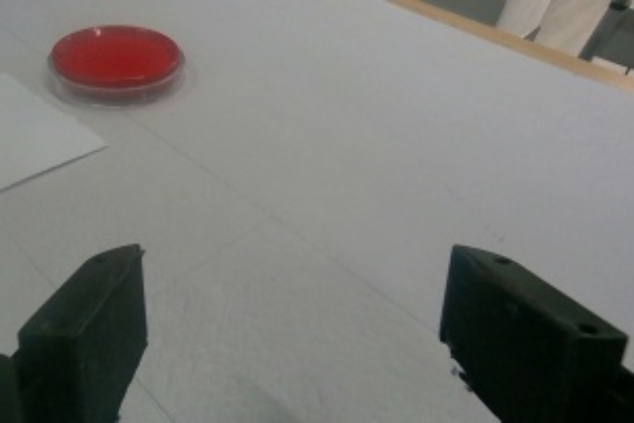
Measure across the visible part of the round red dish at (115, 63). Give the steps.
Real span ≈ 7.5 cm
Edges: (51, 62), (182, 62)
Apparent span = 182 - 51 = 131 px
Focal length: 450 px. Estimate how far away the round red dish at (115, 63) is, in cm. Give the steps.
Distance from the camera = focal length · real span / apparent span = 450 · 7.5 / 131 = 25.8 cm
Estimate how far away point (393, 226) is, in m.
0.209
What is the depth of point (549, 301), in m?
0.074
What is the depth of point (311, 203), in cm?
21.6
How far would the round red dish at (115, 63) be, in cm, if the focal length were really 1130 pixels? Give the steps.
Distance from the camera = focal length · real span / apparent span = 1130 · 7.5 / 131 = 64.7 cm
